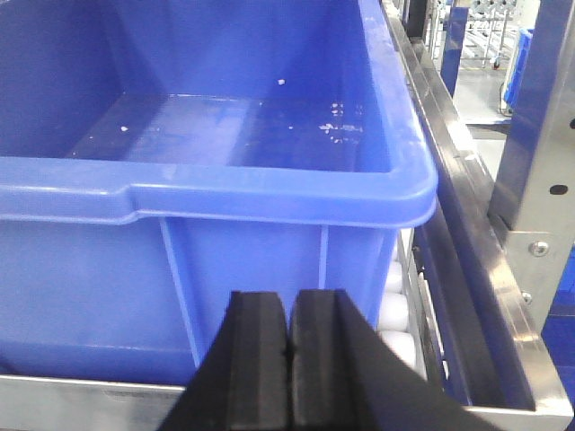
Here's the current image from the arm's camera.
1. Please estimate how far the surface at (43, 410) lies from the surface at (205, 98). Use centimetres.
They're about 45.0 cm apart.
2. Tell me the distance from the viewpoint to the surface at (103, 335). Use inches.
9.2 in or so.
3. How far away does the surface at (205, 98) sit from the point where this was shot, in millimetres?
625 mm, roughly.
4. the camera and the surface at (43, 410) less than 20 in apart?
yes
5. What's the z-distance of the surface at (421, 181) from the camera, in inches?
Close to 6.6 in.
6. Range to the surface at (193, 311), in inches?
The camera is 8.5 in from the surface at (193, 311).
